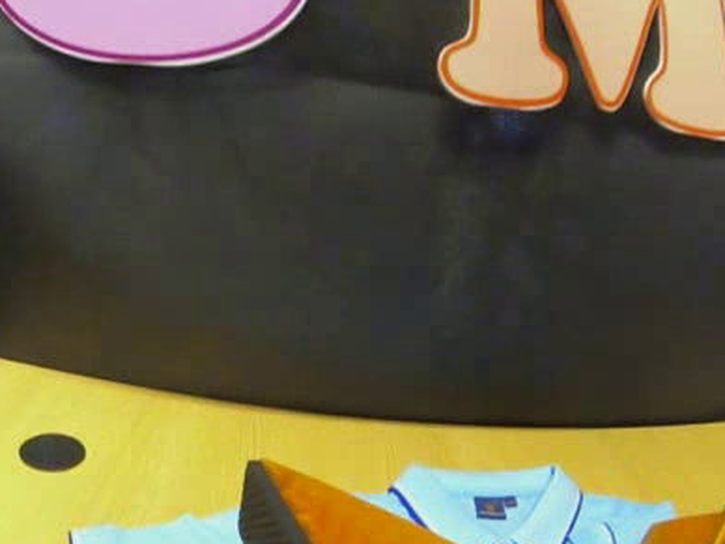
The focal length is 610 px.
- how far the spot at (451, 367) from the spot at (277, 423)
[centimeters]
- 15.9 cm
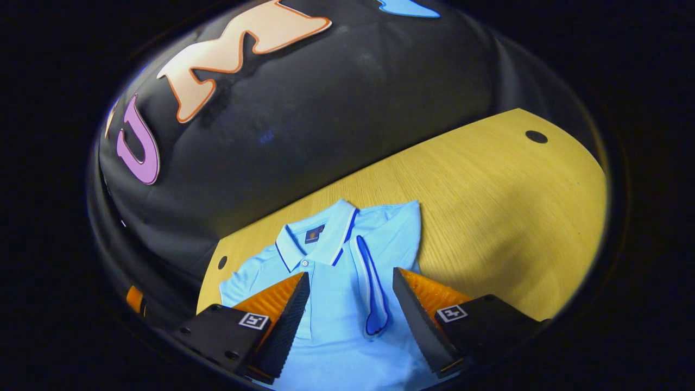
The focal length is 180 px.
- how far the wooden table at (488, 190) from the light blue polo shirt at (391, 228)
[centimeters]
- 15.5 cm
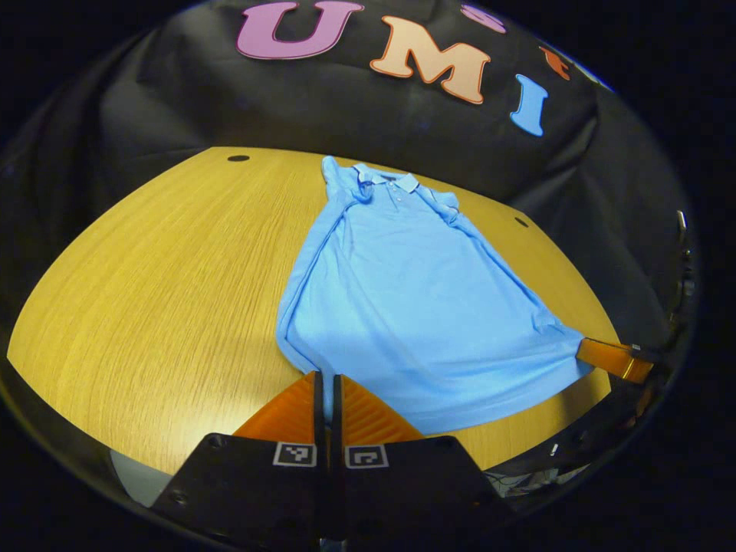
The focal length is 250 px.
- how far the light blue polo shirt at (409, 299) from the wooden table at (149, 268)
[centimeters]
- 27.0 cm
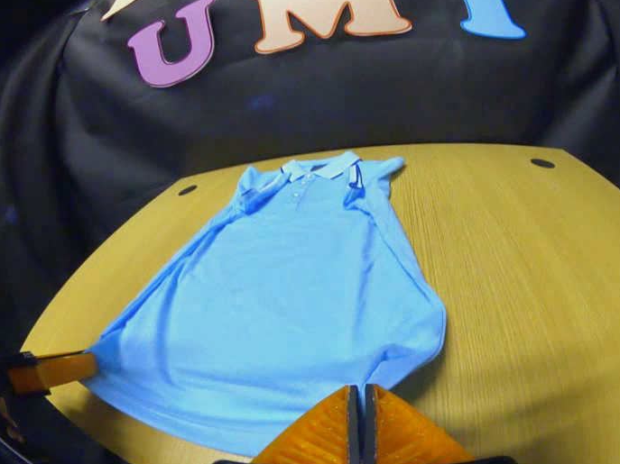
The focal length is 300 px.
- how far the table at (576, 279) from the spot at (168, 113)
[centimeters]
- 92.1 cm
